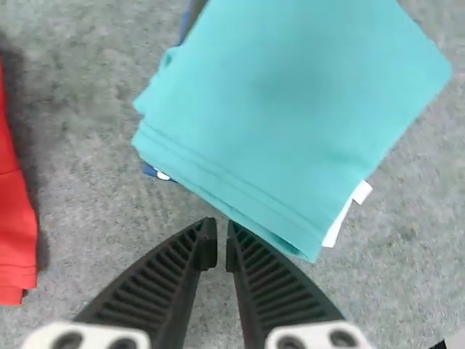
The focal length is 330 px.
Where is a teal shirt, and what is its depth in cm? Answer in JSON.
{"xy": [290, 123], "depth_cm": 19.7}
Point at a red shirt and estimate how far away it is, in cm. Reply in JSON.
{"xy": [14, 240], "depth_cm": 25.9}
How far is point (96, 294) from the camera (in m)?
0.27
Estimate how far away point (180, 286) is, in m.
0.10
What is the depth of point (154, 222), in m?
0.27
